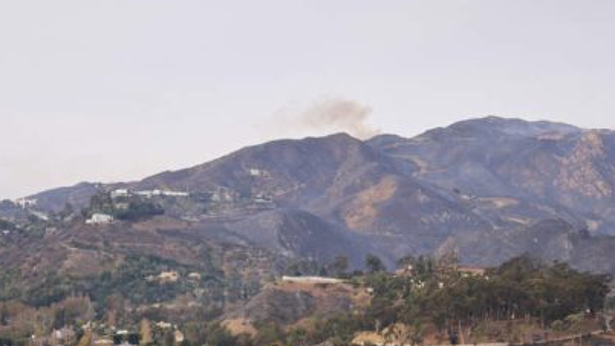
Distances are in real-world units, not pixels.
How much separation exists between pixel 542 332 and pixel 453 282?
9.84 m

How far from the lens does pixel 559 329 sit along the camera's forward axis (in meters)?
60.4

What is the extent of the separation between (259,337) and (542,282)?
2932 centimetres

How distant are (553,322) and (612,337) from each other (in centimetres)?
499

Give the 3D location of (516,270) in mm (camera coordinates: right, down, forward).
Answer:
(21510, 10192, 68604)

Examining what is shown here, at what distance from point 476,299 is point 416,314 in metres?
5.79

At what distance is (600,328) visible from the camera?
203 feet

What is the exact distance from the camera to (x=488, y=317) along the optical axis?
207ft

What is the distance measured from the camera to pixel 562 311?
62411mm

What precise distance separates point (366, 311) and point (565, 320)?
1964cm

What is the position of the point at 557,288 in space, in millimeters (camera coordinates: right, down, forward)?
(23300, 10929, 62057)

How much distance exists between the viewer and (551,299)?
62437mm

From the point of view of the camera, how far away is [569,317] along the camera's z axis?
197 ft

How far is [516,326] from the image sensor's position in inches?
2429

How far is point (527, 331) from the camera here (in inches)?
2404

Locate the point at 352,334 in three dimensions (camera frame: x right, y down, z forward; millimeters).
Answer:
(4635, 16709, 66922)

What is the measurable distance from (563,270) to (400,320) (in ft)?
57.0

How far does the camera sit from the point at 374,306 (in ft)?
232
